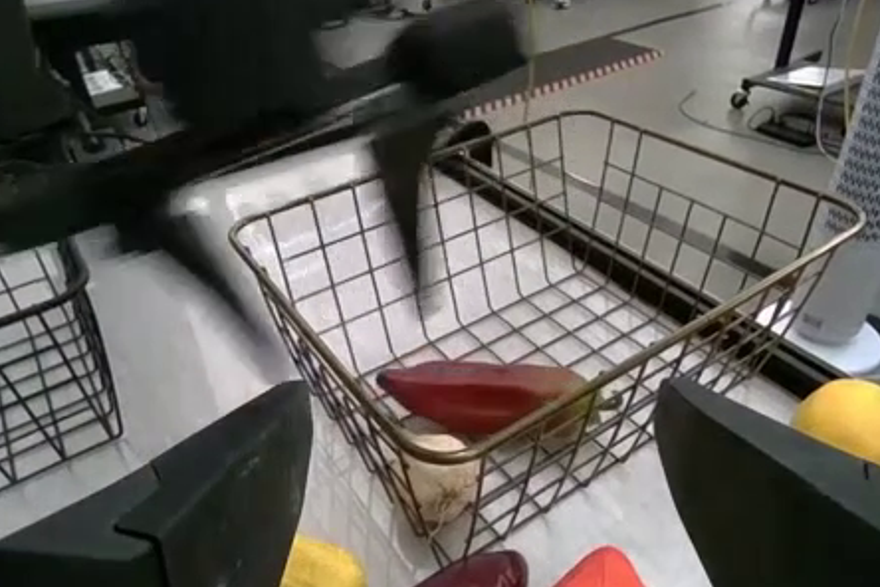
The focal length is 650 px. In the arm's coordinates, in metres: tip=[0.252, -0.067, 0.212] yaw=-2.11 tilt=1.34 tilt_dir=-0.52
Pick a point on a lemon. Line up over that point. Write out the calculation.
Lemon: at (849, 415)
Going straight down, the gripper lands: below the image
Gap right in the image ≈ 0.194 m
Gap up in the image ≈ 0.163 m
Image right, in the arm's axes = (cos(yaw), sin(yaw)) = (cos(-2.11), sin(-2.11)) = (-0.513, -0.858)
Image up, in the arm's axes = (-sin(yaw), cos(yaw)) = (0.858, -0.513)
Move = gap right × image right + gap up × image up = 0.194 × (-0.513, -0.858) + 0.163 × (0.858, -0.513) = (0.040, -0.250) m
Target = tip + move = (0.252, -0.067) + (0.040, -0.250) = (0.292, -0.317) m
Distance to move = √(0.040² + (-0.250)²) = 0.253 m
Lined up before the move (within 0.02 m)? 0.253 ≥ 0.02, so no
